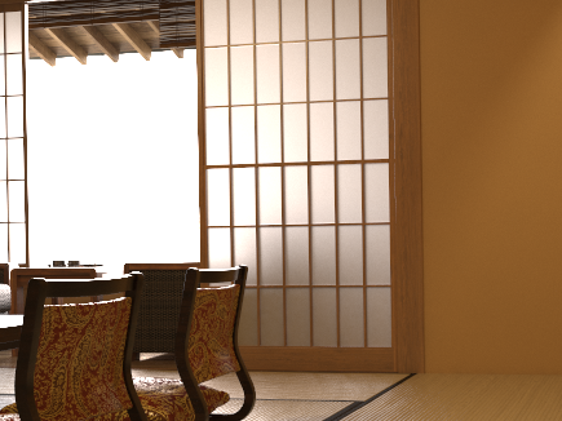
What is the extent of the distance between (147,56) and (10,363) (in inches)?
153

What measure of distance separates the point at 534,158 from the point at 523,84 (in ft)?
1.11

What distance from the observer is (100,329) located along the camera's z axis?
289cm

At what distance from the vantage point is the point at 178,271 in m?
6.06

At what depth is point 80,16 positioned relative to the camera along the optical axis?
7819 mm

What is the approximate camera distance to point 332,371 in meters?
5.46

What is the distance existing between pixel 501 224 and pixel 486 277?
0.25 meters

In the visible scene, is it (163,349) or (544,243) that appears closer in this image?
(544,243)

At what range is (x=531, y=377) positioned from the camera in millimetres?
5027

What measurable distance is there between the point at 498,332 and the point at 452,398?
33.4 inches

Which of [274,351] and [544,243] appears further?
[274,351]

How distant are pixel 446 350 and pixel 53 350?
287 centimetres

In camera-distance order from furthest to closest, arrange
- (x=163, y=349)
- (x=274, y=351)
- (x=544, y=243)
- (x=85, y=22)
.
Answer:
(x=85, y=22) → (x=163, y=349) → (x=274, y=351) → (x=544, y=243)

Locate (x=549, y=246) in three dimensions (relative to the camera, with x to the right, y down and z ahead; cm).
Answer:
(122, 16, 514)

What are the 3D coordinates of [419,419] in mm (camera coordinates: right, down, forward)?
(478, 721, 3914)

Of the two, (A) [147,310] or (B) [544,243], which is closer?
(B) [544,243]

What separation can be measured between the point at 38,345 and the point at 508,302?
2984mm

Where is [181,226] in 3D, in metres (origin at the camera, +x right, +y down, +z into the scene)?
(-1.21, 0.20, 14.08)

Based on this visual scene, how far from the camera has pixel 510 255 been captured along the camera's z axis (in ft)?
17.0

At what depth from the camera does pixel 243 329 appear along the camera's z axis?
26.3ft

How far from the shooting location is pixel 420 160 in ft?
17.4

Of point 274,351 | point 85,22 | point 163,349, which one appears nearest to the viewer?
point 274,351

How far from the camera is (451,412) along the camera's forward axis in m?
4.05
